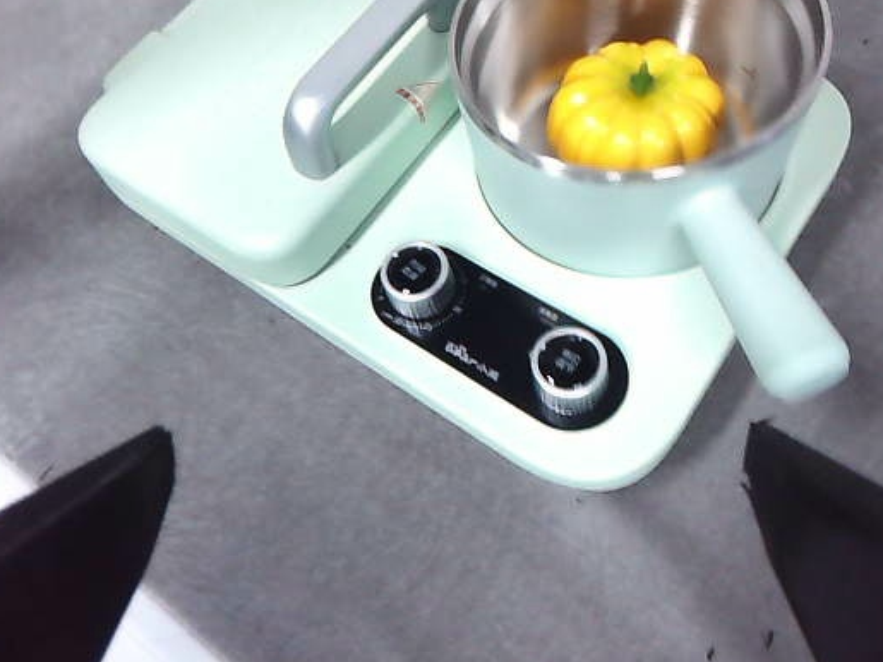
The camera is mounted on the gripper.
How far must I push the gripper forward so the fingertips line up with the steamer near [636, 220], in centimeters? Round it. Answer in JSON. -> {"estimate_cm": 20}
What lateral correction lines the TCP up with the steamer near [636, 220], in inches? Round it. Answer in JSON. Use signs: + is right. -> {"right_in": 3}
